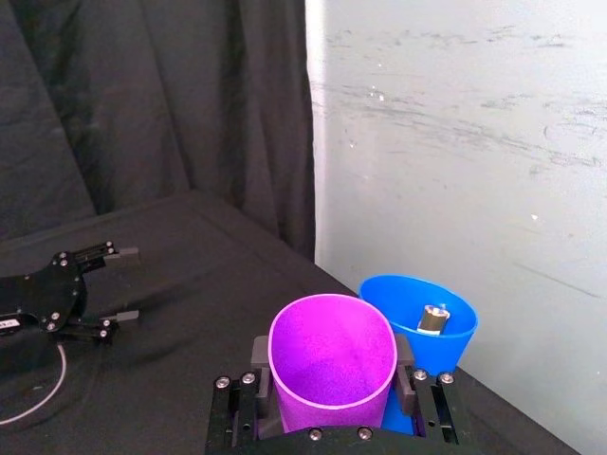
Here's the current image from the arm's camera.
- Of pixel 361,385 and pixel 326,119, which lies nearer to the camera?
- pixel 361,385
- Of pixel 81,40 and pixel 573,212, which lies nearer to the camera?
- pixel 573,212
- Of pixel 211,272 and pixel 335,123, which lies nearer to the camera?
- pixel 211,272
